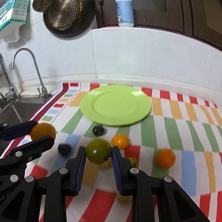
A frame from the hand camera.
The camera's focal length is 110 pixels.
Query: How far does the small orange fruit @ (120,141) lie from the point of view of this shot, in inches?
Result: 8.8 in
Query: How far does the surface at (111,35) lie from the point of view of this shot, in inches?
Result: 13.6 in
Query: How far does the surface at (24,71) lie from the point of view of this shot, in inches?
Result: 19.6 in
Query: How far does the surface at (157,145) lie from the point of view of this shot, in inches?
Result: 9.3 in
Query: How far does the surface at (84,31) lie from the point of view of this shot, in inches?
Result: 13.7 in
